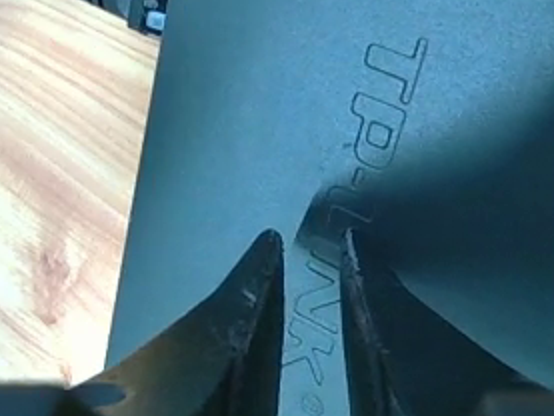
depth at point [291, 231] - 15 cm
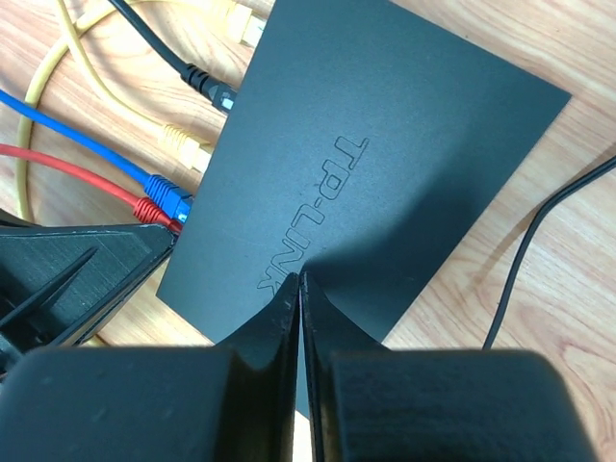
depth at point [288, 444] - 7 cm
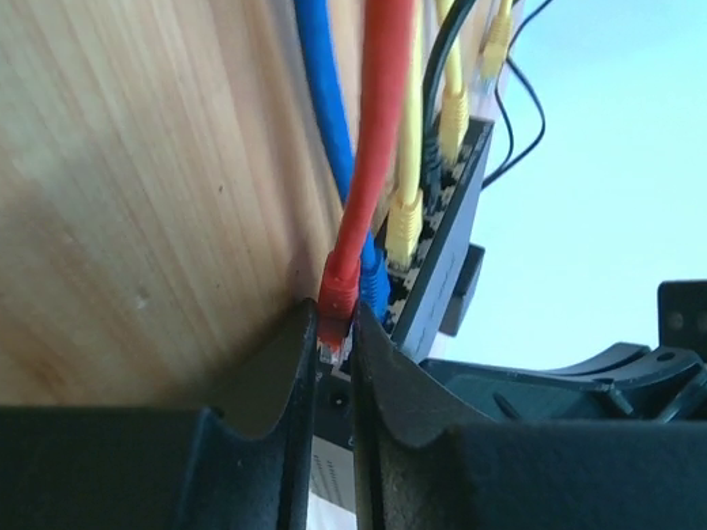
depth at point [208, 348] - 10 cm
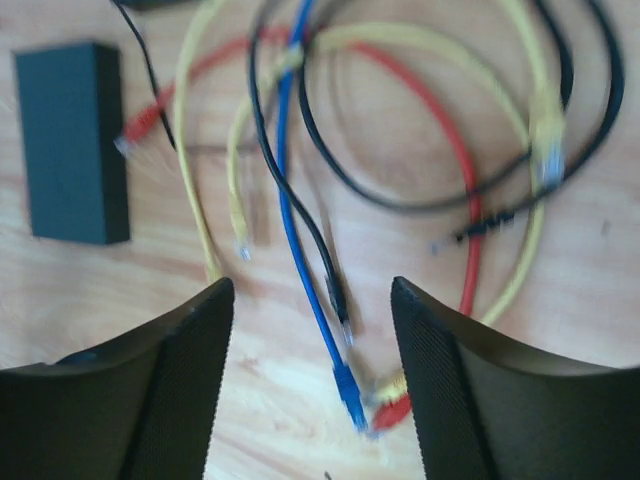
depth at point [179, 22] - 28 cm
